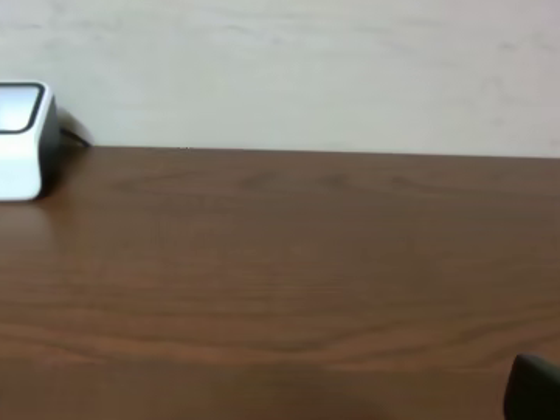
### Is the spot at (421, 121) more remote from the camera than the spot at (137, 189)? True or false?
true

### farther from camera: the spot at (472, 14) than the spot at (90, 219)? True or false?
true

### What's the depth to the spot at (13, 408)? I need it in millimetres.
269 millimetres

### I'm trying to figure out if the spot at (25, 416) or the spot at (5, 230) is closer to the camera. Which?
the spot at (25, 416)

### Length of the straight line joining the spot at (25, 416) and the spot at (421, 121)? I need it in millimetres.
504 millimetres

